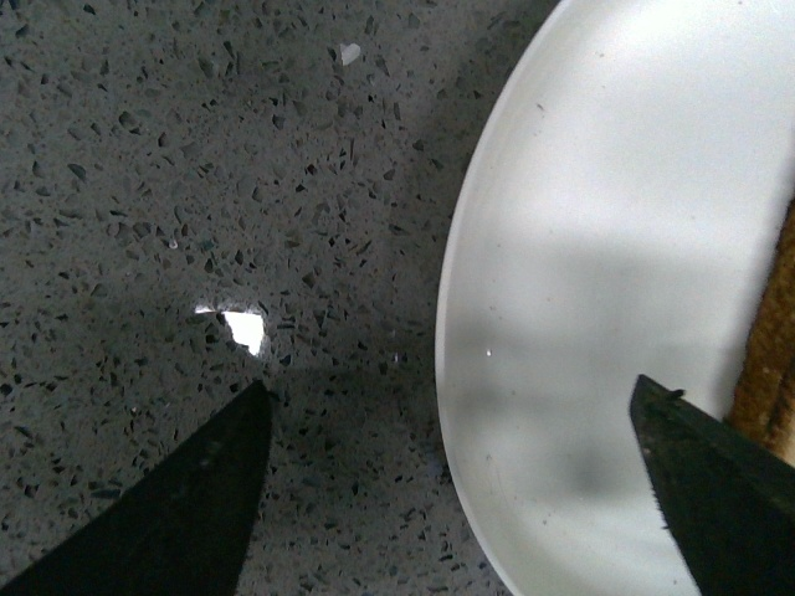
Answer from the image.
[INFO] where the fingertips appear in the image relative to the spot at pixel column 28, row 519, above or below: above
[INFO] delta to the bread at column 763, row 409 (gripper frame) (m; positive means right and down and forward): 0.073, 0.009, 0.006
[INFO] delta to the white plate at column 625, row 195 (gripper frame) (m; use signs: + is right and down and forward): 0.040, -0.034, 0.026
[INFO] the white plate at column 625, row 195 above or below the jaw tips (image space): above
